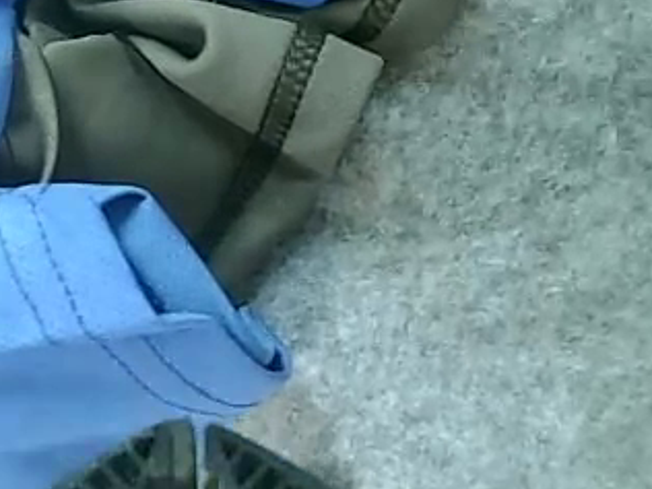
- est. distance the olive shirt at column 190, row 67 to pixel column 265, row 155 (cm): 2.6
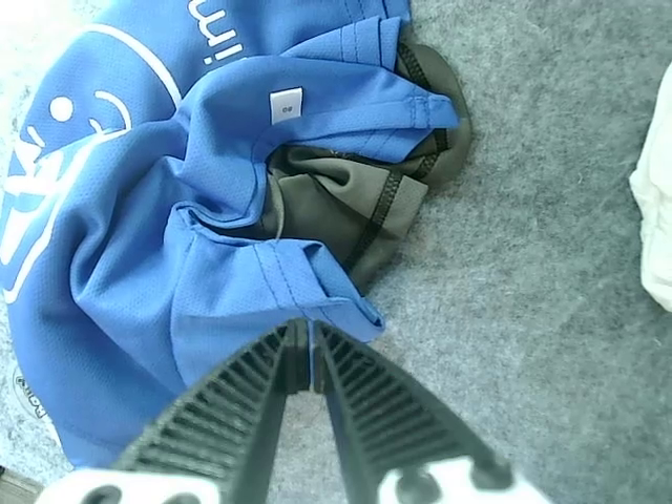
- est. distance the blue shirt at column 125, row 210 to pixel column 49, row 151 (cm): 6.5
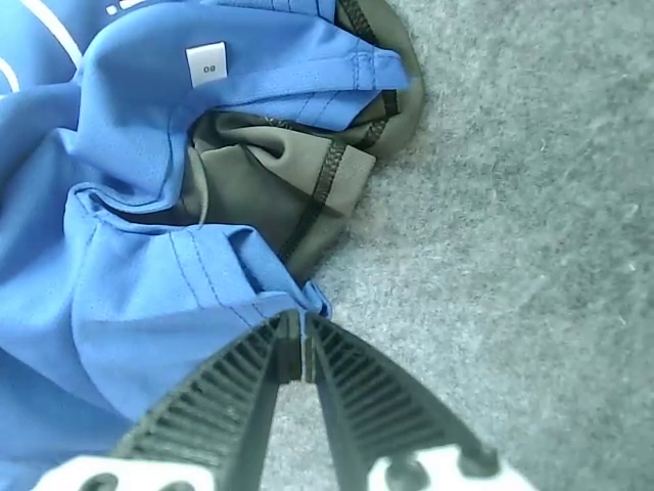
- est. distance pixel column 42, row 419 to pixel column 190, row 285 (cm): 8.6
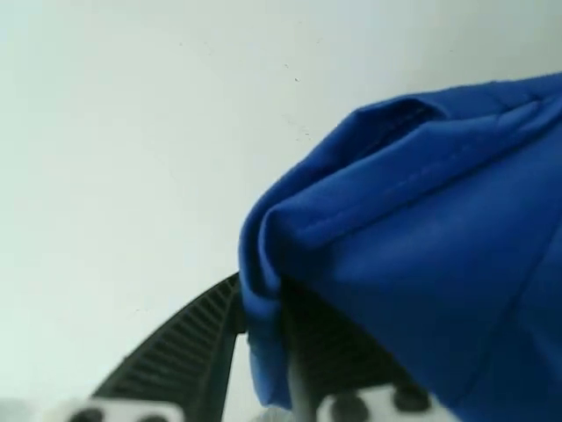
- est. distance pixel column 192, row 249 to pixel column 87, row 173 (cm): 8.6
